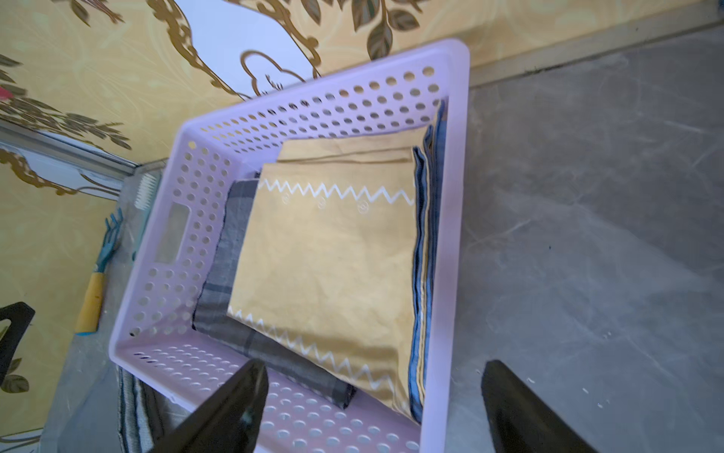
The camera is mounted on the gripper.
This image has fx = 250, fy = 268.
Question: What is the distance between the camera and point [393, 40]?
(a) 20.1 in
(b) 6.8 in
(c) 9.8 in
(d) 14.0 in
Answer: c

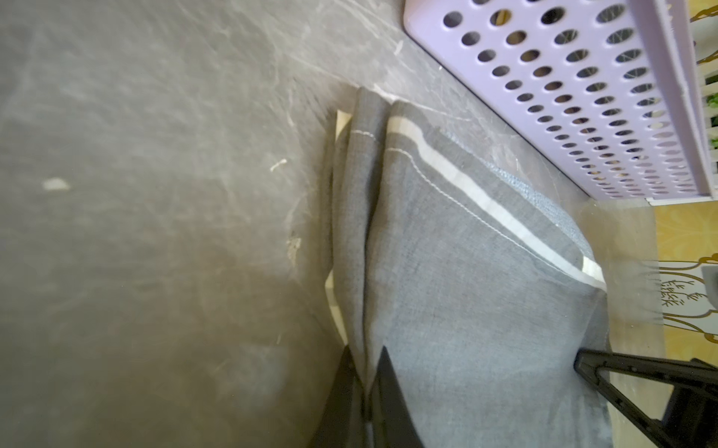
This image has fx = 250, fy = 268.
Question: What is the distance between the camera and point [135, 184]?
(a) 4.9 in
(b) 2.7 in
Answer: b

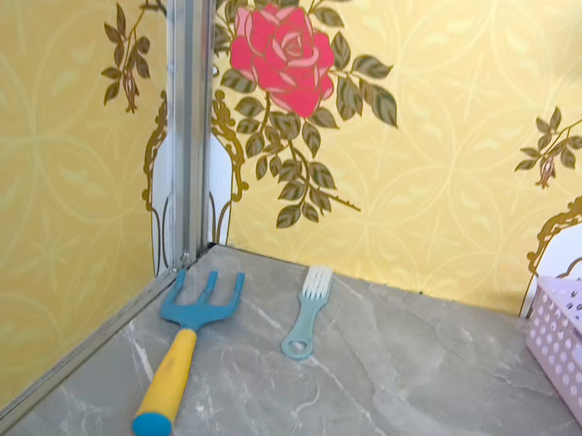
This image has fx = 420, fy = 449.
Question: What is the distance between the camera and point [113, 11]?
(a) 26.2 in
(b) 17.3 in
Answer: b

